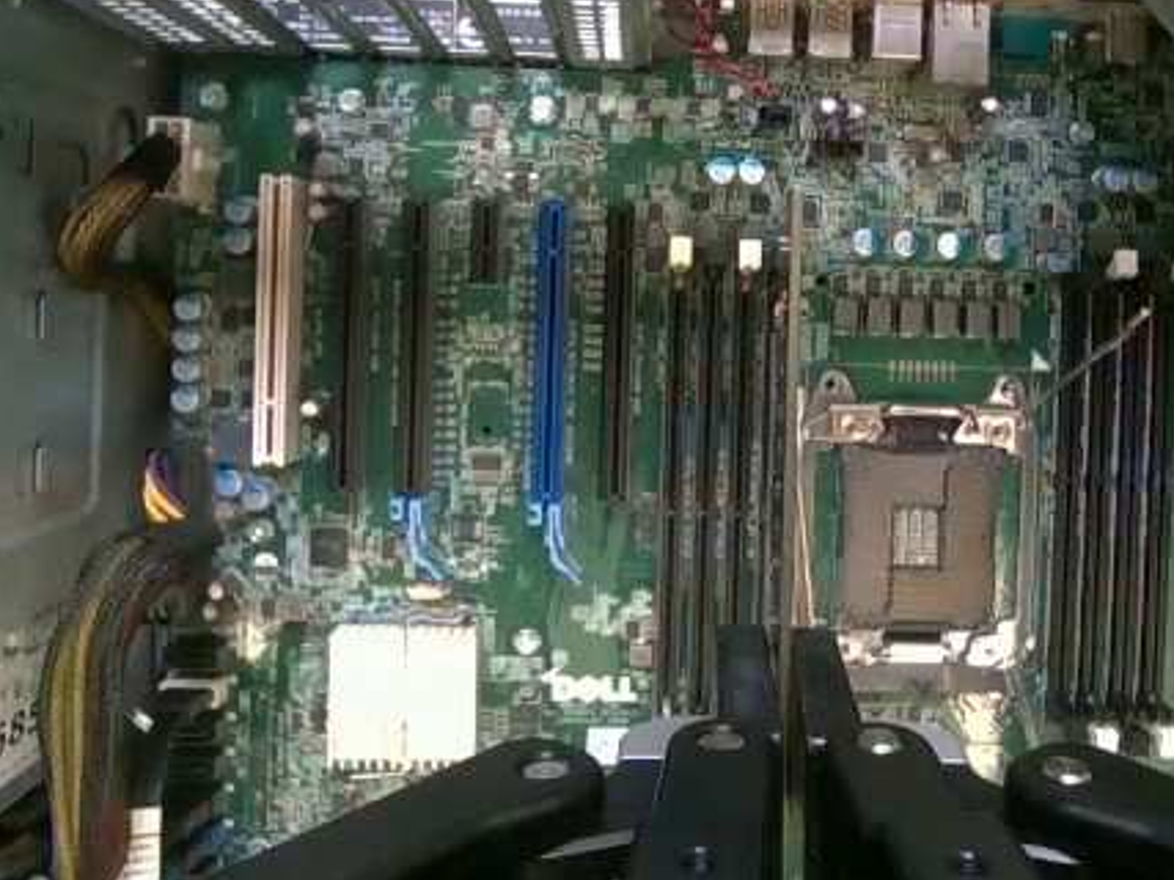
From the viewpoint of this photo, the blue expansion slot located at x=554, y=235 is 33.1 cm away.
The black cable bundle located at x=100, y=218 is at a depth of 26.2 cm.
